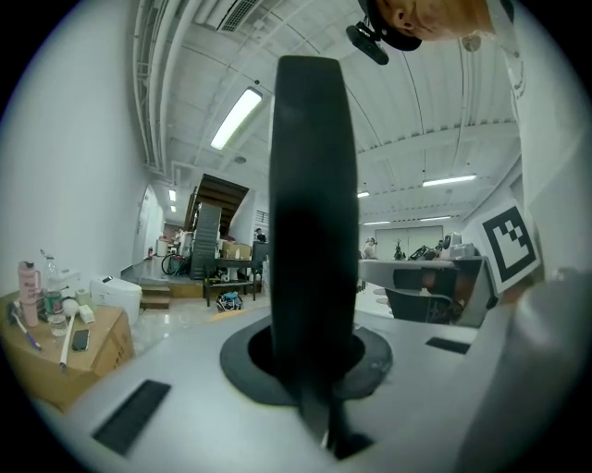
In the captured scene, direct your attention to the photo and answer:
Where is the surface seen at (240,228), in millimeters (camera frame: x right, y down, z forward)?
(-1674, -156, 3839)

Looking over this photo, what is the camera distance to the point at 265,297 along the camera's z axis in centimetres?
298.3

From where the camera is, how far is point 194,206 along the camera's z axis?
10.695ft

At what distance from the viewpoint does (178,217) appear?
5.205m

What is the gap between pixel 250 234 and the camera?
3402 mm

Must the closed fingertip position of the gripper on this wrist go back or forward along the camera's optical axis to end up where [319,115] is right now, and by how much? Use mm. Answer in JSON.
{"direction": "back", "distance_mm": 81}

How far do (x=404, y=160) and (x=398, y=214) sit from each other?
9.356 ft

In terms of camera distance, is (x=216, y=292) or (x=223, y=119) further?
(x=216, y=292)

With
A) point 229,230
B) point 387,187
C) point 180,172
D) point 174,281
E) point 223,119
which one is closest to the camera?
point 223,119

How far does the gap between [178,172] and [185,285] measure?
2444 mm

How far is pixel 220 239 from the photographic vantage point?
334.9cm

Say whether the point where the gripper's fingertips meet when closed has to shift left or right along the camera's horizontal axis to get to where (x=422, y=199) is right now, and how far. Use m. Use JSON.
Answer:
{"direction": "right", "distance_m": 3.742}

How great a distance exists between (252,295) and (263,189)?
2.624 metres

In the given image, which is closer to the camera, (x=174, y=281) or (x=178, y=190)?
(x=174, y=281)

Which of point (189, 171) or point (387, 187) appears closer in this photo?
point (189, 171)

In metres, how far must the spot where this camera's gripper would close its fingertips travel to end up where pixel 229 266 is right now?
2.597

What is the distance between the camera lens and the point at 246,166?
9.189 feet

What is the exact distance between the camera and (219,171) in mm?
2596

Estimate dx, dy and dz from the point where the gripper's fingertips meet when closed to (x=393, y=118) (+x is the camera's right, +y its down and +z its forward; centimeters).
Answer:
(126.0, -161.0, 122.4)

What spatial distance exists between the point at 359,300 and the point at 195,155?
12.466 ft

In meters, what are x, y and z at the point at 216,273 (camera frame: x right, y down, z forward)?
(-1.986, 0.967, 3.022)

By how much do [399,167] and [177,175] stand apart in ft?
16.146

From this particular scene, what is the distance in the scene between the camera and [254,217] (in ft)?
11.599

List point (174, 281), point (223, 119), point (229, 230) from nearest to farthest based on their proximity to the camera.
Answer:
point (223, 119) < point (174, 281) < point (229, 230)

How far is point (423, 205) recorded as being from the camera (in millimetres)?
3802

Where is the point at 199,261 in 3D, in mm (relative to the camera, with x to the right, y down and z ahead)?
(-2095, 587, 2540)

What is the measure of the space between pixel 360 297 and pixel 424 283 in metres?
1.828
